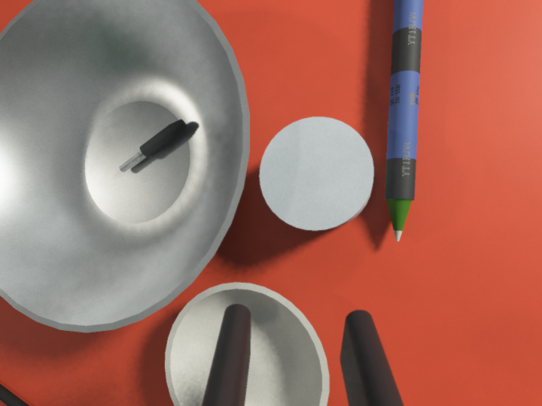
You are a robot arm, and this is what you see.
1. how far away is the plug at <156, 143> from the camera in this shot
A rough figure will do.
7 in
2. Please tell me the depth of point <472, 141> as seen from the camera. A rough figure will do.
6 in
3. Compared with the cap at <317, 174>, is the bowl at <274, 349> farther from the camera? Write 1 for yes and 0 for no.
1
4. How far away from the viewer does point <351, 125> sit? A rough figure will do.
6 in
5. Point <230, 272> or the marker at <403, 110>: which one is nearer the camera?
the marker at <403, 110>
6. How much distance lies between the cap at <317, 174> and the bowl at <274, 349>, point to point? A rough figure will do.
4 in
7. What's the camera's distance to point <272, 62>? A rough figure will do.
7 in
